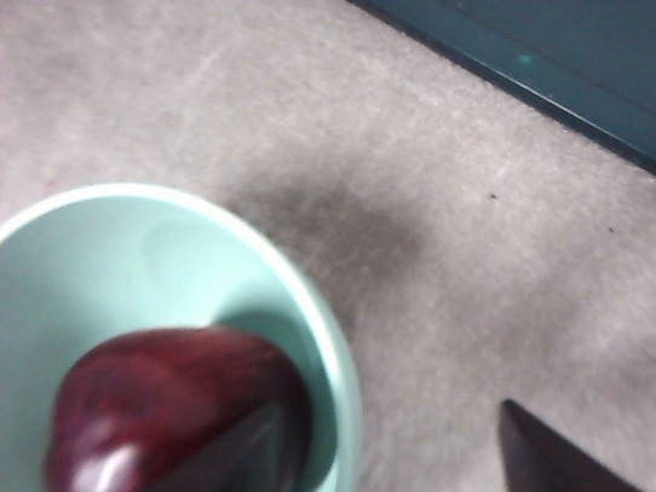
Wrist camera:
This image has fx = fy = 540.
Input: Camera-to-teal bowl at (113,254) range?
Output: 15.4 cm or so.
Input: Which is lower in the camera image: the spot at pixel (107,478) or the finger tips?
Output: In the camera image, the spot at pixel (107,478) appears lower than the finger tips.
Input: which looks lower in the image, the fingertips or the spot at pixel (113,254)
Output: The fingertips are lower in the image.
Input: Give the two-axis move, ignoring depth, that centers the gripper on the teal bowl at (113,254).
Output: 7.8 cm to the left and 2.6 cm up, roughly.
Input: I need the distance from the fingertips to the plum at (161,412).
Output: Something like 5.0 cm.
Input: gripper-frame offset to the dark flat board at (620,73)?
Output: Measured from the fingertips in the gripper's frame, the dark flat board at (620,73) lies 6.4 cm to the right, 7.3 cm up and 6.0 cm forward.
